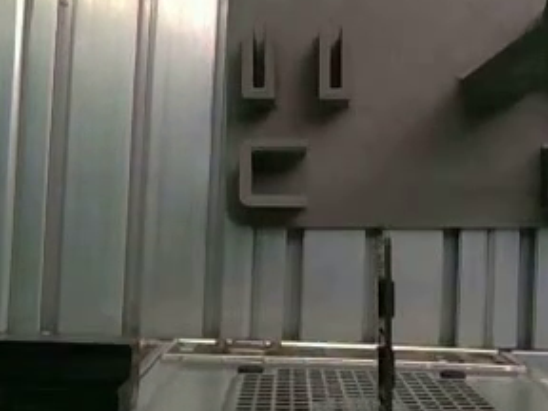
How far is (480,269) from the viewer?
37.5 cm

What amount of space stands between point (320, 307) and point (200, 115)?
11.3cm

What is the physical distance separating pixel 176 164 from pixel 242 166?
0.183ft

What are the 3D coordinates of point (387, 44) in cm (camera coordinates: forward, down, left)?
(37.2, -8.0, -5.7)

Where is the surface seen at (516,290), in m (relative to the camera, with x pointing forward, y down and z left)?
(0.374, 0.043, -0.123)

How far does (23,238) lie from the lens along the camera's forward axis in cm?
38.0

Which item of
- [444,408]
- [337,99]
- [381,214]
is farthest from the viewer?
[381,214]

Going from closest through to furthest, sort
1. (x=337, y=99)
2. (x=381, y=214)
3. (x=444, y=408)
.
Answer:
(x=444, y=408)
(x=337, y=99)
(x=381, y=214)

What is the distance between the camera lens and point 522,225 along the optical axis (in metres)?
0.37

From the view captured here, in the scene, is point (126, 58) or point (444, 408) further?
point (126, 58)

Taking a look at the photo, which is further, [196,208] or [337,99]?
[196,208]

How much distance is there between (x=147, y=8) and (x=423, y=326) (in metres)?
0.21

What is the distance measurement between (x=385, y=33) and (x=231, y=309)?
0.16m

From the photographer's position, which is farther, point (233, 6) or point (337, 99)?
point (233, 6)

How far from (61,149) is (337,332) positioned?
163 mm

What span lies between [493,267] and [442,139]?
70 mm

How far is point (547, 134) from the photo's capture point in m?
0.37

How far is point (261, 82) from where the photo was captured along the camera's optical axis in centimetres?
36.1

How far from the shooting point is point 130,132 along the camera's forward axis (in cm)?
38.0

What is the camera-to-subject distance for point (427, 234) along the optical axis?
37.5 cm

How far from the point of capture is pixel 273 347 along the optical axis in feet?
1.17

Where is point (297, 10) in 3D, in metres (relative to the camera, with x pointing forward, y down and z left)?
(0.373, -0.097, -0.012)

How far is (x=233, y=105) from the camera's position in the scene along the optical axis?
375 millimetres
